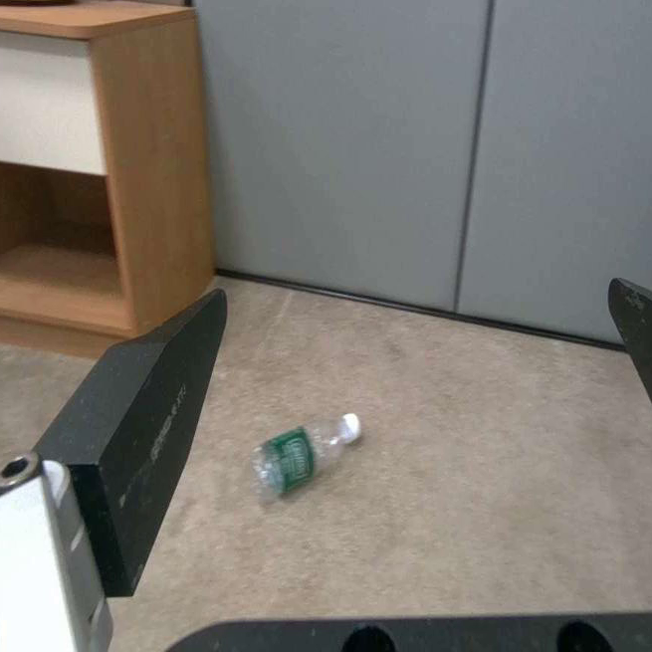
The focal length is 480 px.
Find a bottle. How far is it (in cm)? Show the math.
Pixel: (299, 454)
Edge pixels: (257, 478), (360, 426)
Size in pixels = sqrt((360 - 257)^2 + (478 - 426)^2) = 115 px
Real size ≈ 16.8 cm
Depth = focal length * real size / size in pixels = 480 * 16.8 / 115 = 70.1 cm
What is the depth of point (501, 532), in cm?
66.3
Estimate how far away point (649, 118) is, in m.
0.837
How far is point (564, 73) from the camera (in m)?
0.839
